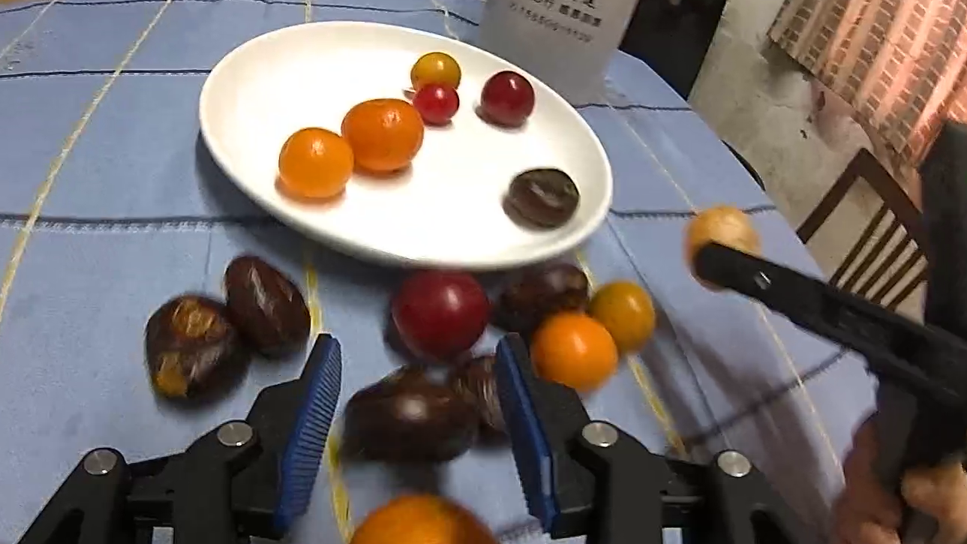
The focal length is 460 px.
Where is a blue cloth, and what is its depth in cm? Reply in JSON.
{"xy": [76, 357], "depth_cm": 14.8}
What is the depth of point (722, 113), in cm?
133.8
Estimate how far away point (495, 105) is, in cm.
32.2
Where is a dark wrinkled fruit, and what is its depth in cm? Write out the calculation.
Pixel: (268, 310)
Opposite edges: (233, 260), (296, 349)
Size in pixels = sqrt((296 - 233)**2 + (349 - 260)**2) = 109 px
Real size ~ 3.9 cm
Distance from the camera = focal length * real size / size in pixels = 460 * 3.9 / 109 = 16.5 cm
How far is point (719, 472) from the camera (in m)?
0.060
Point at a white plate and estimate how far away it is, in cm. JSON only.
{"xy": [289, 79], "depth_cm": 30.5}
